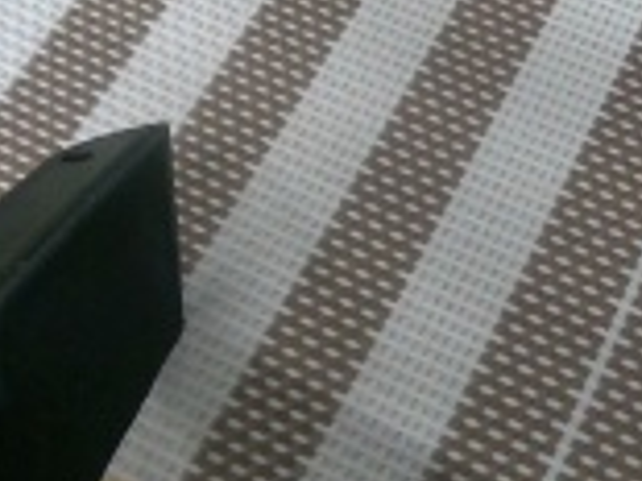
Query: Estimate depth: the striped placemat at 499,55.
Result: 110 millimetres
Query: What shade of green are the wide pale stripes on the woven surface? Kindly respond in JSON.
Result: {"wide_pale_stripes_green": false, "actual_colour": "pale grey"}
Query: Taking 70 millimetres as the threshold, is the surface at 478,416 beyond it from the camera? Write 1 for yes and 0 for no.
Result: 1
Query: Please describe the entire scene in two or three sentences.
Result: A woven material with alternating brown and pale grey stripes fills most of the view, the stripes running diagonally. A dark, nearly black object with straight edges extends into the frame from the lower left. The image is somewhat blurry, and no other distinct objects are apparent.
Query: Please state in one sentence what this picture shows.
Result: The picture shows a woven surface with brown and pale grey stripes, with a dark, angular object at the left edge.
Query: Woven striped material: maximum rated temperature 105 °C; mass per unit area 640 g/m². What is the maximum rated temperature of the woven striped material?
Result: 105 °C
